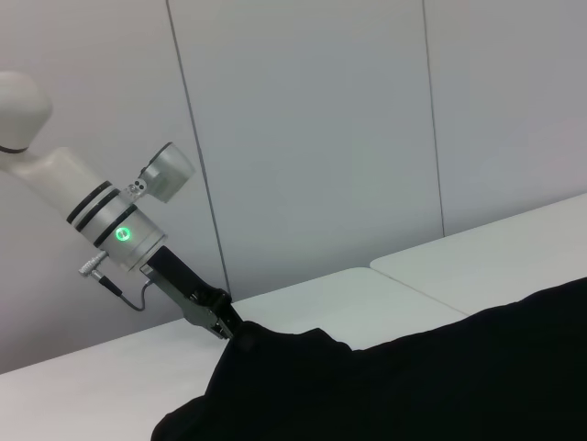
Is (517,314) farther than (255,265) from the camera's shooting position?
No

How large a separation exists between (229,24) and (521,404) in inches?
23.97

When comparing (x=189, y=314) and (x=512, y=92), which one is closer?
(x=189, y=314)

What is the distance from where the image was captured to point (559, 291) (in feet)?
2.136

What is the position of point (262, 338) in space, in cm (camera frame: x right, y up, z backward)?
(-3.9, -12.6, -60.3)

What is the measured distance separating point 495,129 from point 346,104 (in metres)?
0.279

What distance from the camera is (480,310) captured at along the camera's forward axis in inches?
25.44

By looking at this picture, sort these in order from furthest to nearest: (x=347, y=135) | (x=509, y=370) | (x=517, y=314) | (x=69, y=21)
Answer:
(x=347, y=135)
(x=69, y=21)
(x=517, y=314)
(x=509, y=370)

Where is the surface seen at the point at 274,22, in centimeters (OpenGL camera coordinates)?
(-3.5, 28.8, -80.7)

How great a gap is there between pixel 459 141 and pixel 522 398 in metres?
0.556

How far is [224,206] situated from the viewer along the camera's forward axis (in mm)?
847

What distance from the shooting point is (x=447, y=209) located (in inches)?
38.12

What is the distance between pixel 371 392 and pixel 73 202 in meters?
0.340

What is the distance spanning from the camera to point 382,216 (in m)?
0.933

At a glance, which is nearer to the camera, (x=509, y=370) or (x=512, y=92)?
(x=509, y=370)

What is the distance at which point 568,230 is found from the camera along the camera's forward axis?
86.5cm

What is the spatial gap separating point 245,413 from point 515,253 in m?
0.488

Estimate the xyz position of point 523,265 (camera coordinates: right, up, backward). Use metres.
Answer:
(0.304, -0.059, -0.758)

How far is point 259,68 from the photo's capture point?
0.816 m

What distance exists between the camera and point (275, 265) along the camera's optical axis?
0.894m

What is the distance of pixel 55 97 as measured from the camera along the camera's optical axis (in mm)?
748

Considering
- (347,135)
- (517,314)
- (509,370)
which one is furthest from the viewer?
(347,135)

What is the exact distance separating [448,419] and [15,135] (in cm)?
46.0
